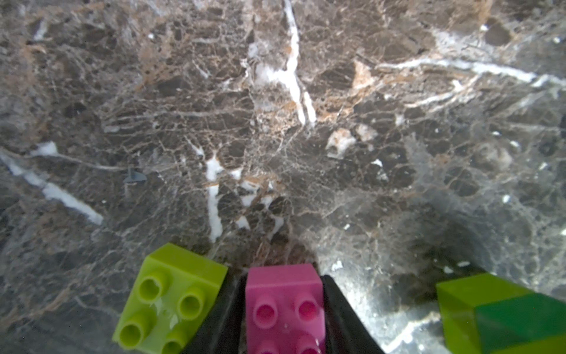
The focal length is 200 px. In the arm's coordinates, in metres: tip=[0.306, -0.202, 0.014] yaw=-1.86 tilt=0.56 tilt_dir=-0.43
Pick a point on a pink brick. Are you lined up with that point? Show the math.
Pink brick: pixel (284, 306)
Where the gripper would land: (278, 284)
Gap right in the image ≈ 0.001 m
Gap up in the image ≈ 0.000 m
Image right, in the arm's axes = (cos(yaw), sin(yaw)) = (cos(-1.86), sin(-1.86)) = (-0.285, -0.958)
Image up, in the arm's axes = (-sin(yaw), cos(yaw)) = (0.958, -0.285)
Move = gap right × image right + gap up × image up = 0.001 × (-0.285, -0.958) + 0.000 × (0.958, -0.285) = (0.000, -0.001) m
Target = tip + move = (0.306, -0.202) + (0.000, -0.001) = (0.306, -0.203) m
Distance to move = √(0.000² + (-0.001)²) = 0.001 m
Lined up (within 0.02 m)? 0.001 < 0.02, so yes
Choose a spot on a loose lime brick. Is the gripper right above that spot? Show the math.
Loose lime brick: pixel (168, 300)
Where the gripper would land: (278, 284)
Gap right in the image ≈ -0.044 m
Gap up in the image ≈ 0.004 m
Image right, in the arm's axes = (cos(yaw), sin(yaw)) = (cos(-1.86), sin(-1.86)) = (-0.285, -0.958)
Image up, in the arm's axes = (-sin(yaw), cos(yaw)) = (0.958, -0.285)
Move = gap right × image right + gap up × image up = -0.044 × (-0.285, -0.958) + 0.004 × (0.958, -0.285) = (0.016, 0.041) m
Target = tip + move = (0.306, -0.202) + (0.016, 0.041) = (0.322, -0.161) m
Distance to move = √(0.016² + 0.041²) = 0.044 m
Lined up (within 0.02 m)? 0.044 ≥ 0.02, so no
